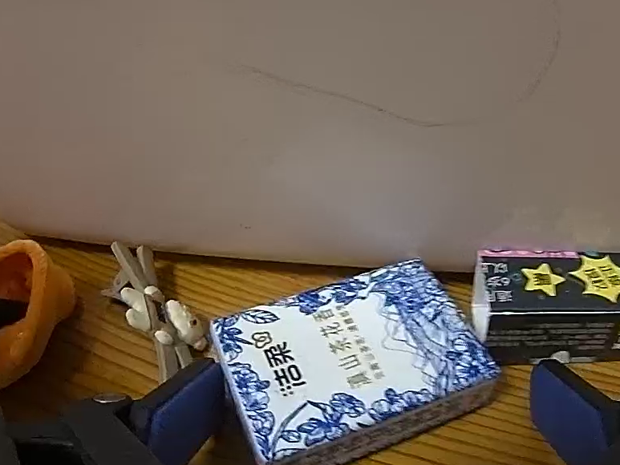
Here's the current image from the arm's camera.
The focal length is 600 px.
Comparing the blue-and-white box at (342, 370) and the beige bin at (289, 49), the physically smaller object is the blue-and-white box.
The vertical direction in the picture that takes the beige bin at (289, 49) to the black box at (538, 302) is down.
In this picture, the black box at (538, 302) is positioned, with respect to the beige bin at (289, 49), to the right.
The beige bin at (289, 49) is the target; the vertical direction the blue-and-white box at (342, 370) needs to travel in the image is up.
